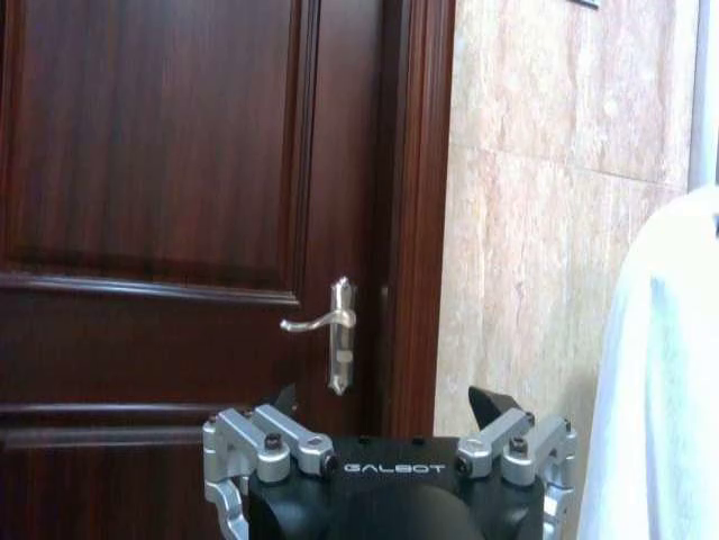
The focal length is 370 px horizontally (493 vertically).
Operator: Please give distance of the spot at x=124, y=164 from the spot at x=346, y=296. Use cm. Return JSON.
Robot: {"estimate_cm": 35.2}
Operator: Can you tell how far the spot at x=124, y=164 is from the camera? Use cm. Return JSON.
Robot: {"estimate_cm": 51.8}
Operator: Let me know the depth of the spot at x=311, y=286. Use cm. Return JSON.
Robot: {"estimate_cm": 58.3}
Operator: dist the spot at x=457, y=223 to the spot at x=311, y=286? Use cm. Return JSON.
Robot: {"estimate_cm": 23.7}
Operator: The spot at x=192, y=431 and the spot at x=366, y=395: distance? Use cm. Return JSON.
Robot: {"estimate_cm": 26.2}
Operator: how far away is the spot at x=457, y=223 from the camera in this shot
Use cm. Return JSON.
Robot: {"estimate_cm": 54.2}
